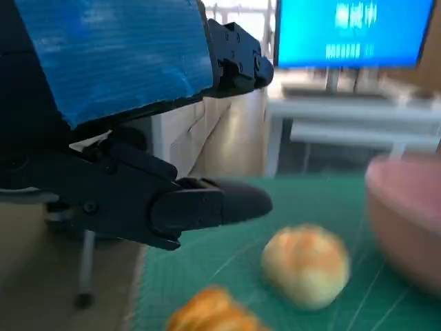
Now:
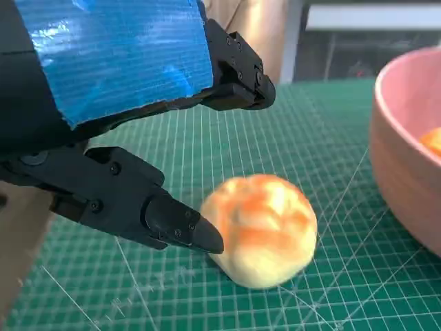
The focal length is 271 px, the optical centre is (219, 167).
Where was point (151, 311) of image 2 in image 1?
hidden
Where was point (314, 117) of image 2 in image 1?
[315, 202]
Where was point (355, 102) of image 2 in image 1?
[341, 193]
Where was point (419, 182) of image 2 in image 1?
[403, 226]
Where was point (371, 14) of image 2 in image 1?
[335, 134]
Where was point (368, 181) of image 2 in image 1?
[365, 245]
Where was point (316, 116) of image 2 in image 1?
[317, 201]
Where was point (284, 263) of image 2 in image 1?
[330, 285]
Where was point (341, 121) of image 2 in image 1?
[335, 205]
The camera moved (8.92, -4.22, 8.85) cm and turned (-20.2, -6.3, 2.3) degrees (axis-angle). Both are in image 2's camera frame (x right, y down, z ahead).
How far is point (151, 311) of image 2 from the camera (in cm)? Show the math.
In image 1: hidden, so can't triangulate
Depth by eye ≈ 16.9 cm
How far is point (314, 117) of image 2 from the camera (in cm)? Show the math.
In image 1: (315, 202)
Lens distortion: small
Corrected for the turn = (315, 202) rotated by (20.2, 6.3, -2.3) degrees = (352, 100)
Shift in x = 352 - 314 = 38 px
Pixels from centre = 352 - 219 = 133 px
Depth = (focal length * move right - pixels from centre * move ahead) / shift = (271 * 8.92 - 133 * 8.85) / 38 = (2417.32 - 1177.05) / 38 = 1240.27 / 38 = 32.6 cm
